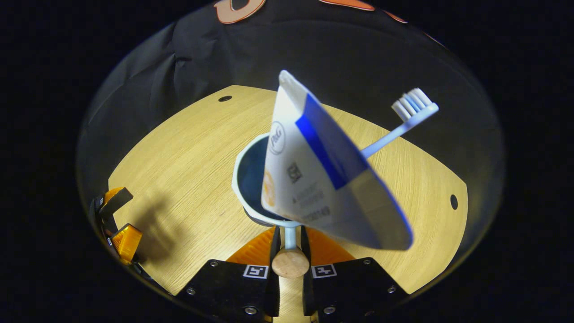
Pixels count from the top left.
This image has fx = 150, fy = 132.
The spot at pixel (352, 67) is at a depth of 9.5 inches.
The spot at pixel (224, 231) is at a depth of 8.3 inches.
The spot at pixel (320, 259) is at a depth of 2.7 inches.
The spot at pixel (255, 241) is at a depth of 3.8 inches.
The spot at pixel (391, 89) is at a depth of 8.8 inches.
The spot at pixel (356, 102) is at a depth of 13.2 inches.
